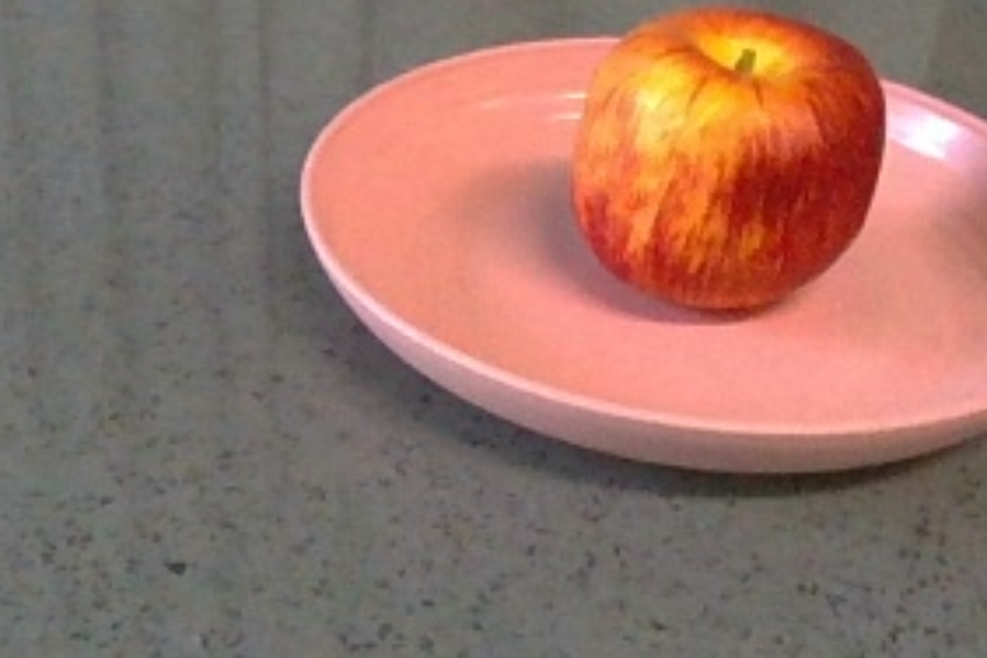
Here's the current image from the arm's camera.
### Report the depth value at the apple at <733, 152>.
Approximately 30.1cm.

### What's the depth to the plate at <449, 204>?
Approximately 37.4cm.

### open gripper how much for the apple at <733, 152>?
Approximately 6.7cm.

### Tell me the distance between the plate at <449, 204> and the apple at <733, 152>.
Approximately 9.3cm.

